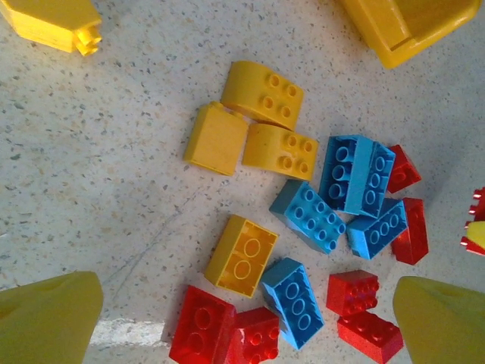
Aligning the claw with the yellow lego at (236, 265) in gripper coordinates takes 0.3 in left and 2.6 in down.
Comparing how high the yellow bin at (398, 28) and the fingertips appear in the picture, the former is higher.
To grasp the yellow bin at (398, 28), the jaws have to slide right.
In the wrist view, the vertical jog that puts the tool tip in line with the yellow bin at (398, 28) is 3.0 in up.
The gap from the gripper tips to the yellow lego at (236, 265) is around 4.2 in.
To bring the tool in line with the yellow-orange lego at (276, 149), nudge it right.
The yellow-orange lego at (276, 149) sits 8.2 in from the camera.
